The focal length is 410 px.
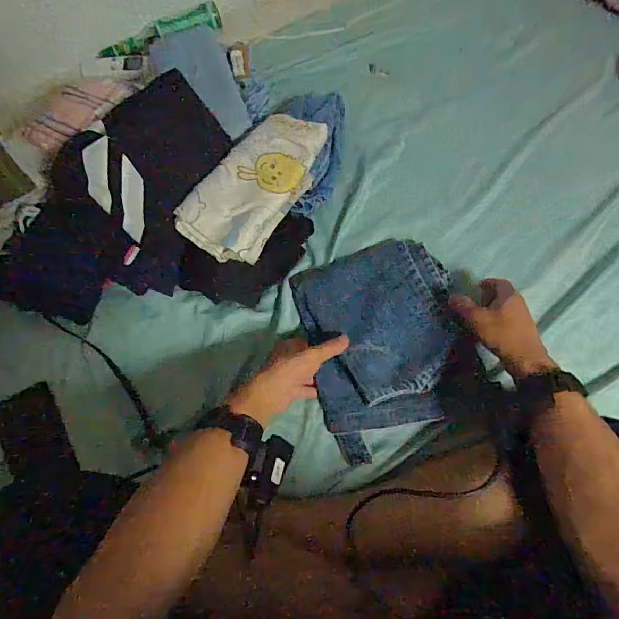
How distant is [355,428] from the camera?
1.713ft

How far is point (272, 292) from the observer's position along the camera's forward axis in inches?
23.55

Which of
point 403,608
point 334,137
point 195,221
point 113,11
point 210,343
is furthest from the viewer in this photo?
point 113,11

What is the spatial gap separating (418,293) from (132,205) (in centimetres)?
38.3

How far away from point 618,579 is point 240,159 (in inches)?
22.17

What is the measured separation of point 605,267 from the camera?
1.974 ft

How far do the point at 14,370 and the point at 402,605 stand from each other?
0.632m

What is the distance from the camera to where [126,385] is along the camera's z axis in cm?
55.5

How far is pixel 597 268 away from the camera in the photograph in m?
0.603

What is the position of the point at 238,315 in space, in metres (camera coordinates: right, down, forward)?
(-0.103, 0.008, 0.595)

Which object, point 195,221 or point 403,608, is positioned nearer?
point 403,608

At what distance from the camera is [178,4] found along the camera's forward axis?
89.0 cm

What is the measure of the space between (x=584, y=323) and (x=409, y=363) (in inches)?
10.65

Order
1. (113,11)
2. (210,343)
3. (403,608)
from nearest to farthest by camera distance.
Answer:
1. (403,608)
2. (210,343)
3. (113,11)

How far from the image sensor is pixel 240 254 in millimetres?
505

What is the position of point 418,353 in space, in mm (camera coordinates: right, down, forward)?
(141, 57, 533)

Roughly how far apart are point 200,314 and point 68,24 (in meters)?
0.687

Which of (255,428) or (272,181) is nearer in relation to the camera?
(255,428)

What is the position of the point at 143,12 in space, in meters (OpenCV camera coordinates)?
(-0.353, -0.632, 0.867)

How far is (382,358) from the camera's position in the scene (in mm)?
535

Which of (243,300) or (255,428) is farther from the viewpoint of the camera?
(243,300)

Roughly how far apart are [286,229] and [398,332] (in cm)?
22.4

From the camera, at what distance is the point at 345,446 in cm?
52.2
